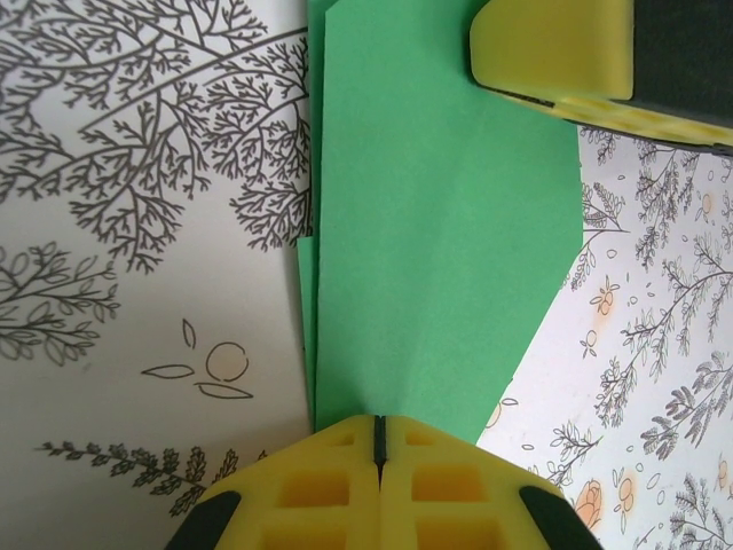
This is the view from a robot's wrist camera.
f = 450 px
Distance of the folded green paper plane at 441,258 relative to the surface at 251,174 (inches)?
1.8 inches
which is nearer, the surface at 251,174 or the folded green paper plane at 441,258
the surface at 251,174
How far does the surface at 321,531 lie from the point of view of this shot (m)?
0.057 metres
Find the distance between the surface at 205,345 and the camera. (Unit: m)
0.077 metres
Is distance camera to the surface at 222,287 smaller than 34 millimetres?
no
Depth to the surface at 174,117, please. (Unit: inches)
2.9 inches
